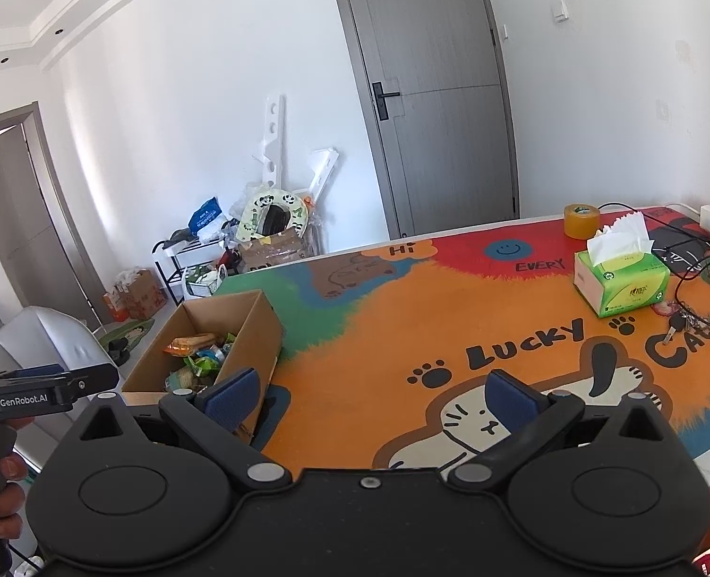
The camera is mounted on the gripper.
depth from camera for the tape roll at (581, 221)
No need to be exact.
approximately 0.6 metres

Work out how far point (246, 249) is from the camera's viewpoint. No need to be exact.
approximately 2.0 metres

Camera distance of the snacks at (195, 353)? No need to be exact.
approximately 0.5 metres

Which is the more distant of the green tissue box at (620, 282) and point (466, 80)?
point (466, 80)

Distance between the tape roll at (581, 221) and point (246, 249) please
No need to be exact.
approximately 1.7 metres

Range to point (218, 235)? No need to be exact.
approximately 2.1 metres

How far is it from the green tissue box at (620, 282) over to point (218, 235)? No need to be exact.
approximately 2.1 metres

